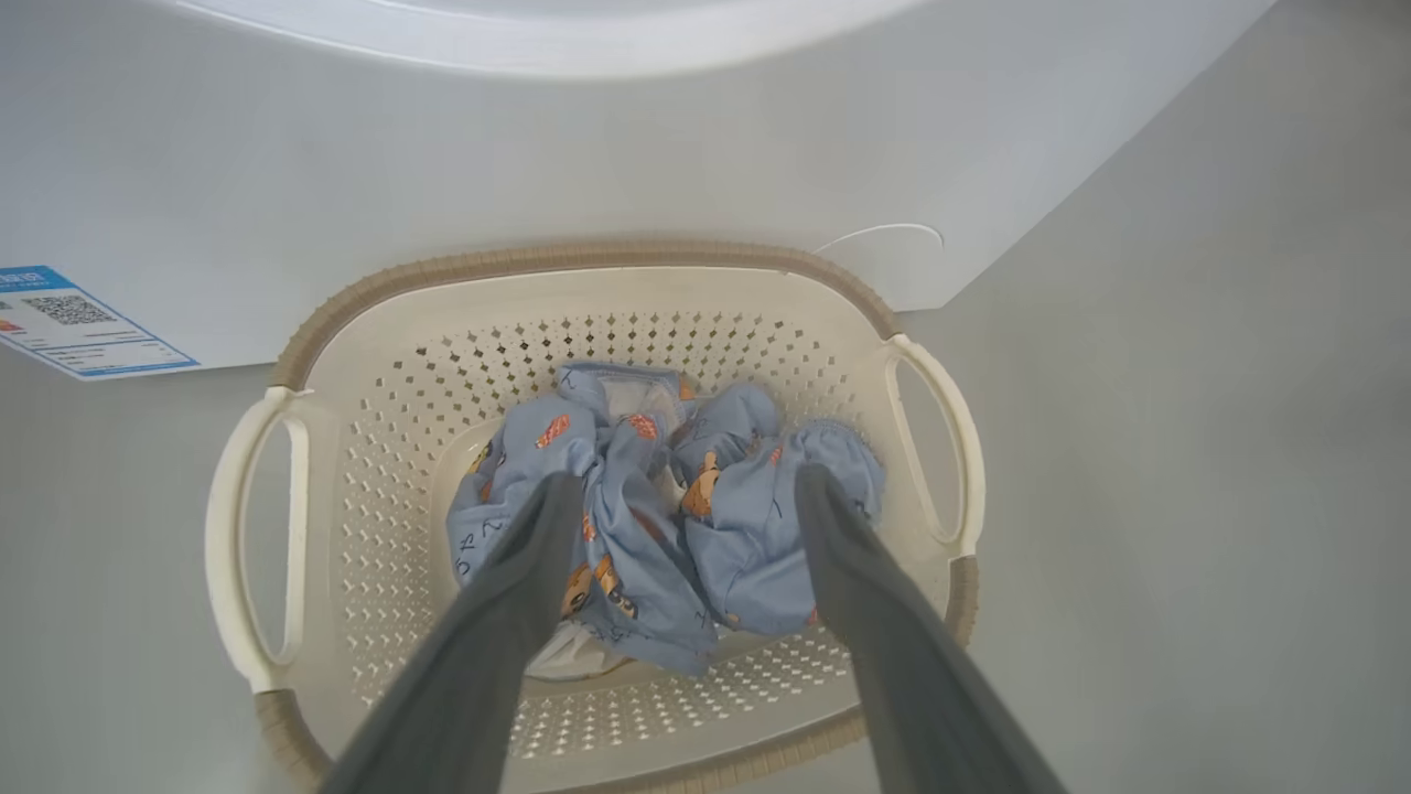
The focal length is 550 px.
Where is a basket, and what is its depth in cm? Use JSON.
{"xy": [433, 345], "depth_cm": 27.1}
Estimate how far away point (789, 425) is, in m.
0.351
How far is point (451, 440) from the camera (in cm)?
32.7
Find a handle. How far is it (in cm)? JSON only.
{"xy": [261, 665], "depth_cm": 17.9}
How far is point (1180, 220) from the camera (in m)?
0.554
